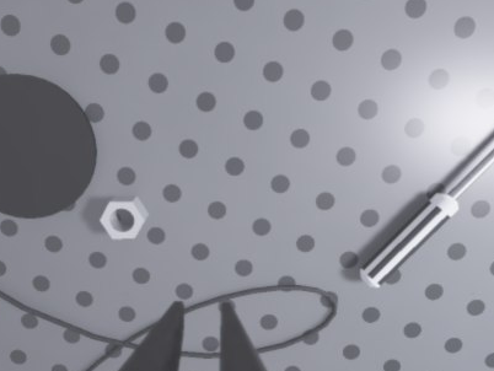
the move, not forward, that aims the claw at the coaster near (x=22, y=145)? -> Left 129 millimeters; up 19 millimeters.
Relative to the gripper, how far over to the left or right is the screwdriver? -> Right 139 millimeters.
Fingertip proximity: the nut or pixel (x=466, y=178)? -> The nut.
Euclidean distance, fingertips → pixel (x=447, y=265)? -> About 231 millimeters.
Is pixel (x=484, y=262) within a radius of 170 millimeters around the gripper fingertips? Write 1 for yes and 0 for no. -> 0
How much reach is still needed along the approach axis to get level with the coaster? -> About 149 millimeters.
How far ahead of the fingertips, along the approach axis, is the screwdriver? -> About 135 millimeters.
